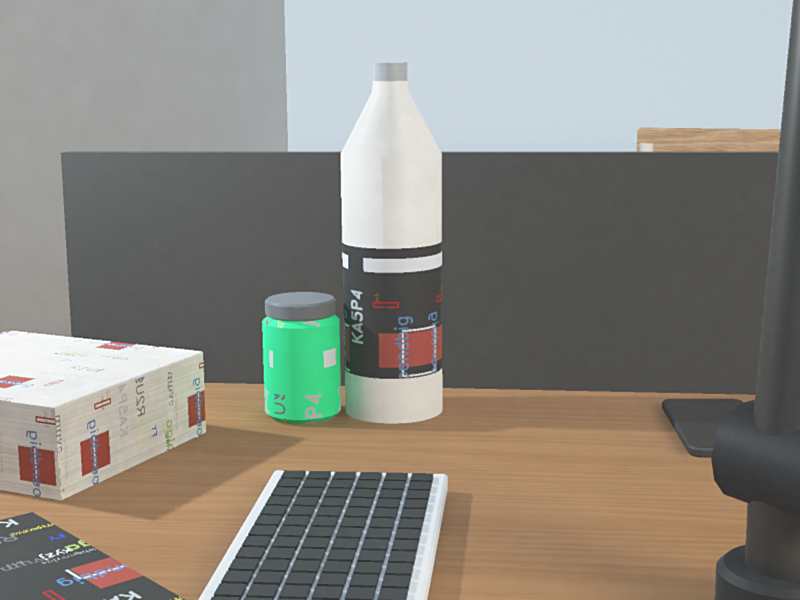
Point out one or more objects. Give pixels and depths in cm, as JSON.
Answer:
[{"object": "box", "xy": [90, 409], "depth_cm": 98.8}, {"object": "bottle", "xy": [392, 257], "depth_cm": 112.8}]

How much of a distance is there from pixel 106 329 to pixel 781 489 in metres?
1.11

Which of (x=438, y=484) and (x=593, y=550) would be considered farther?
(x=438, y=484)

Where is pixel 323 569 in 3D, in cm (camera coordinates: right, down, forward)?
(-4.6, 16.2, 79.2)

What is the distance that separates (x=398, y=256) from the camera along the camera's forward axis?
1128 millimetres

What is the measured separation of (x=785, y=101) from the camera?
0.71 metres

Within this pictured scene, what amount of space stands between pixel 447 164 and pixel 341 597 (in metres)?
0.88

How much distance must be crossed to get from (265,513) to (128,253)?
810 mm

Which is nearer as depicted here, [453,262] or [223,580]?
[223,580]

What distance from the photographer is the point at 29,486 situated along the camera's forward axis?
976 millimetres

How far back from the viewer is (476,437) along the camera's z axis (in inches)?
43.78

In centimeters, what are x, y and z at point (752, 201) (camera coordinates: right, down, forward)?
(40.9, -11.4, 152.9)

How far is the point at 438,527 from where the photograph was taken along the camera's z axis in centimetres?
88.1

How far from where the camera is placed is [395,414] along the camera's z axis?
45.44 inches

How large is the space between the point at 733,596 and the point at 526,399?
1.667 ft

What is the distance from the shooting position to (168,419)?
1.08m

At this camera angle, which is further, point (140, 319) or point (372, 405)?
point (140, 319)

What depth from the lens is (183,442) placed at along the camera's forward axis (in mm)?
1102
